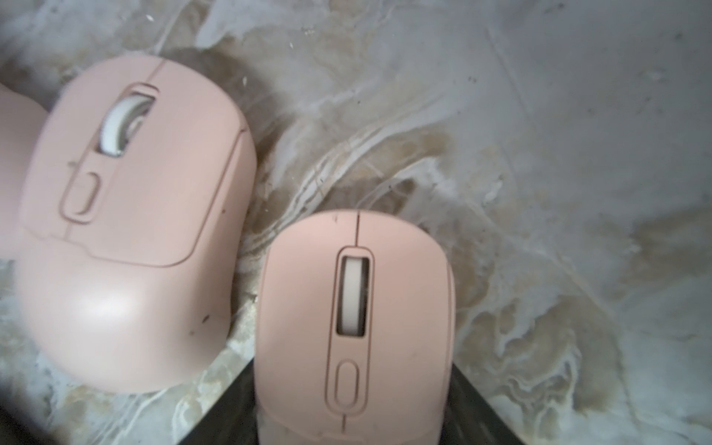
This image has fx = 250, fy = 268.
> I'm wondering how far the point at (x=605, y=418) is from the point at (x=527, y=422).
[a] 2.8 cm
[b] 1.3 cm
[a] 2.8 cm
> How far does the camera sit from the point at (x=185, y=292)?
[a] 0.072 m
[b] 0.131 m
[a] 0.072 m
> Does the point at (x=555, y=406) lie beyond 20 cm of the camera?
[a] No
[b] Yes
[a] No
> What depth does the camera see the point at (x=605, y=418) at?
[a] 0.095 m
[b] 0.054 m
[a] 0.095 m
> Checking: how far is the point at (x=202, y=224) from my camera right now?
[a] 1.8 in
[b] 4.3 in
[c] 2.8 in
[c] 2.8 in
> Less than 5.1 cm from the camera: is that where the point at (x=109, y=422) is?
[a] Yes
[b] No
[b] No
